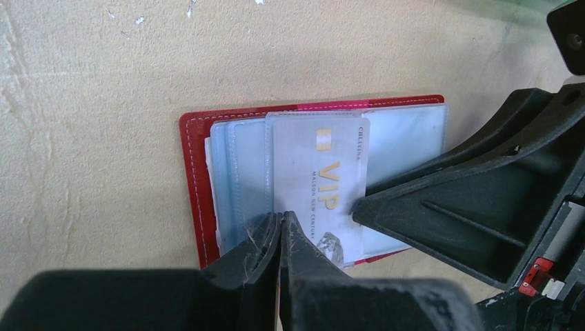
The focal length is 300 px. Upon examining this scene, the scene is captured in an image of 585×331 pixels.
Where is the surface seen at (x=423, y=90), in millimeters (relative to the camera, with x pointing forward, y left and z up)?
(191, -82, 50)

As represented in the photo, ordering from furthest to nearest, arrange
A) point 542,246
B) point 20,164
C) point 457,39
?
point 457,39 → point 542,246 → point 20,164

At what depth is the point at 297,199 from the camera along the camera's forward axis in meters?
0.15

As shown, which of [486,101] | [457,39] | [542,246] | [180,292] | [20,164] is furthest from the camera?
[486,101]

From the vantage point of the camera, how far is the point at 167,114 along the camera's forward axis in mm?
131

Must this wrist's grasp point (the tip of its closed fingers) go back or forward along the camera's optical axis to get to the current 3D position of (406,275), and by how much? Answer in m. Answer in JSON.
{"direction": "forward", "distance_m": 0.075}

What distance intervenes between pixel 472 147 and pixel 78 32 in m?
0.19

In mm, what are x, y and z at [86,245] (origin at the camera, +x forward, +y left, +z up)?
(128, 92, -34)

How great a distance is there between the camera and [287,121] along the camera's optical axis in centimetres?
14.1

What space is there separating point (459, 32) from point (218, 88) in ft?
0.54

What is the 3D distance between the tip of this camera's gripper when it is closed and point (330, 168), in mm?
37

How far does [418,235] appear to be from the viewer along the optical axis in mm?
157

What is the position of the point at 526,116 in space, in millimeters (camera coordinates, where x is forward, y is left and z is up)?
(159, -124, 28)

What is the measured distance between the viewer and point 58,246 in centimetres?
12.3

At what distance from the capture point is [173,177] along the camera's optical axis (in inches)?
5.41

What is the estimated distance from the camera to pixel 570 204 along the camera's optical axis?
0.13 meters

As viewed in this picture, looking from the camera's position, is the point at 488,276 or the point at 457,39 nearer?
the point at 488,276

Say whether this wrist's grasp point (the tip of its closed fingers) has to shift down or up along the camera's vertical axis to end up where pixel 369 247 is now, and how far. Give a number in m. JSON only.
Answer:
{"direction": "down", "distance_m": 0.024}

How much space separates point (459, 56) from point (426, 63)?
0.03 metres

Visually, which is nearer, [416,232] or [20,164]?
[20,164]

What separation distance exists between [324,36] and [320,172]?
0.234 feet

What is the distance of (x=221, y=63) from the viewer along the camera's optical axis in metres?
0.14

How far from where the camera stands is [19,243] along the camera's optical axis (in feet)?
0.39

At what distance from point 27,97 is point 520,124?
22.7 centimetres

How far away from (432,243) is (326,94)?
97 mm

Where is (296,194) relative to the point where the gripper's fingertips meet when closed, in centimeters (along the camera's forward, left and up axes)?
(0.5, -0.8, 1.2)
